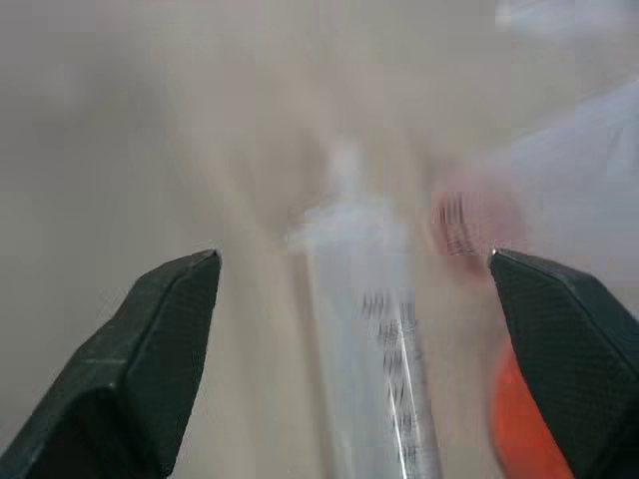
Input: Estimate the camera's range to the point at 437,233. (Unit: inches)
Output: 7.4 inches.
Input: Say the depth of the point at 314,402. (Unit: inches)
Output: 5.7 inches.
Input: How far does the camera sit from the point at 279,106? (Unit: inches)
Output: 6.9 inches.
Input: checking depth order, the point at 108,331 or the point at 213,292 nearer the camera?
Output: The point at 108,331.
